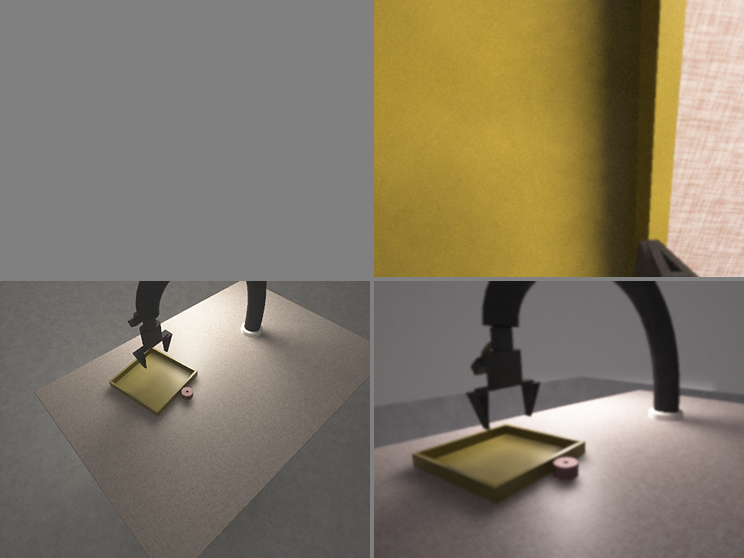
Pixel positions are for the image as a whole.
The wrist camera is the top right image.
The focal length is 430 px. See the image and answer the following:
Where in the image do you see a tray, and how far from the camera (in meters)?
[415,148], 0.165 meters

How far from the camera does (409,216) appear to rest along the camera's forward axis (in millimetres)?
177

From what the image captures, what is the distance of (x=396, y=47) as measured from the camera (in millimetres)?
150

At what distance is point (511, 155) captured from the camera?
0.17m

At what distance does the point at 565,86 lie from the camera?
0.525 feet

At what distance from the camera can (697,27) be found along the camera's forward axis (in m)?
0.16

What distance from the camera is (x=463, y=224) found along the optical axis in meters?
0.18

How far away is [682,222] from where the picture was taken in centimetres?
19.3

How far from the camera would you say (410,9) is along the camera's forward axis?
14.5 cm
